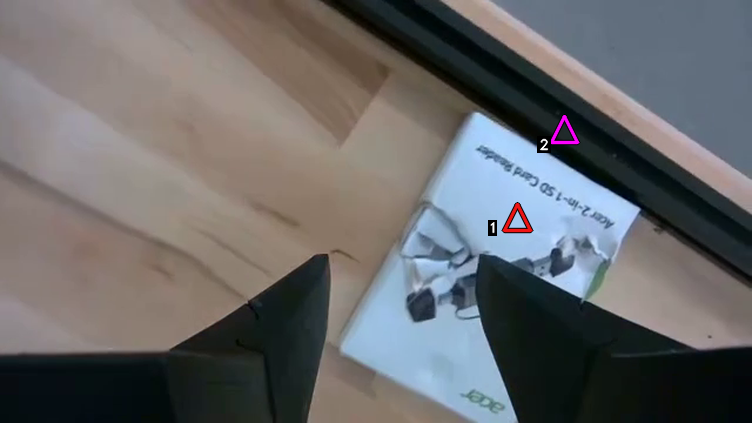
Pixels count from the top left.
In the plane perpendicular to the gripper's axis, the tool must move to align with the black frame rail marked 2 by 72 mm to the right and 30 mm up.
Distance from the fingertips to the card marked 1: 78 mm.
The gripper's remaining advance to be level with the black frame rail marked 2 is 71 mm.
